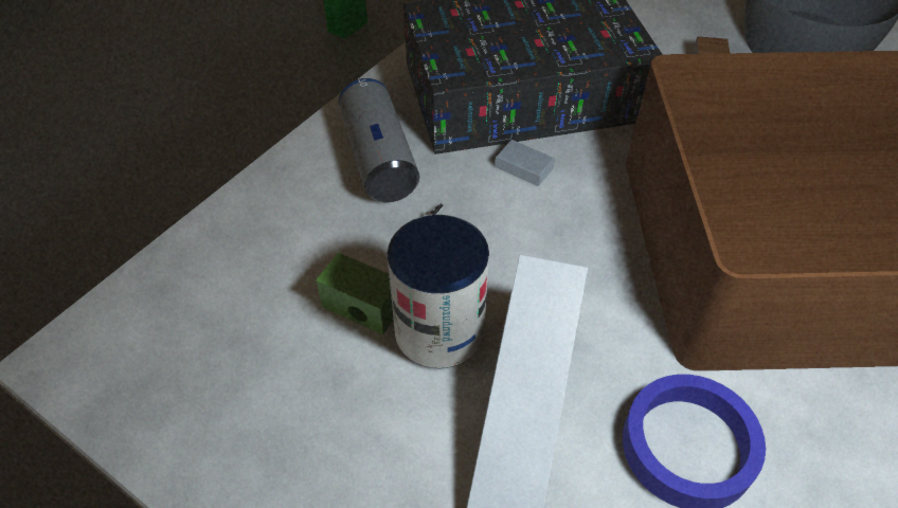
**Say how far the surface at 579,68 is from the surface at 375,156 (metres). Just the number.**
0.218

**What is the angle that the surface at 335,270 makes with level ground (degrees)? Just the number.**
0

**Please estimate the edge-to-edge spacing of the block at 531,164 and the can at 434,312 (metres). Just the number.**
0.157

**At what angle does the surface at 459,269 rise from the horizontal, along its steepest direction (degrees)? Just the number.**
0

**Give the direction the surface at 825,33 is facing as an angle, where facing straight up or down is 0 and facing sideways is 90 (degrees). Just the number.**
87

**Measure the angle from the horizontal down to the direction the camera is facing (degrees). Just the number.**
51

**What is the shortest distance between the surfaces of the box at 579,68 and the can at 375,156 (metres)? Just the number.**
0.029

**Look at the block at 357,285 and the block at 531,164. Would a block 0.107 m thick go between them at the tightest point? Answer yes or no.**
Yes

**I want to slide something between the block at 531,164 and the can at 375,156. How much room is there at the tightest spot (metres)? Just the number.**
0.082

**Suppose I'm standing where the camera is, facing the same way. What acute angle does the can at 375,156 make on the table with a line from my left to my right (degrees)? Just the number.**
74

